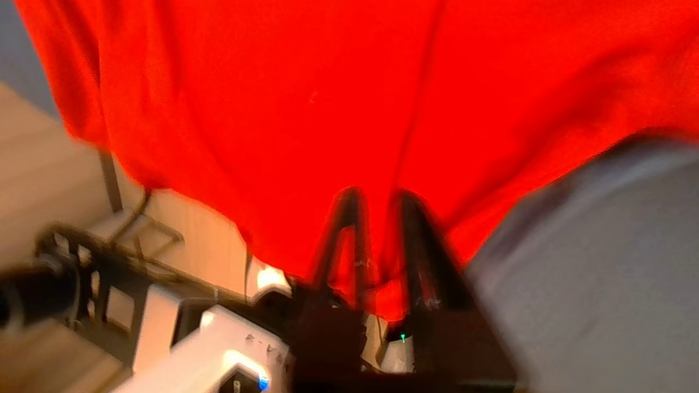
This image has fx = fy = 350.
The range from the camera to pixel x=195, y=116 is 19.6 centimeters.
Pixel x=117, y=100 has a depth from the camera of 20.5 centimeters.
From the viewpoint of this photo, pixel x=315, y=127 is 17.6 centimeters away.
Pixel x=203, y=33 lies at roughly 17.1 centimeters from the camera.
A straight line from pixel x=117, y=100 to pixel x=143, y=118 would be 1.8 centimeters long.
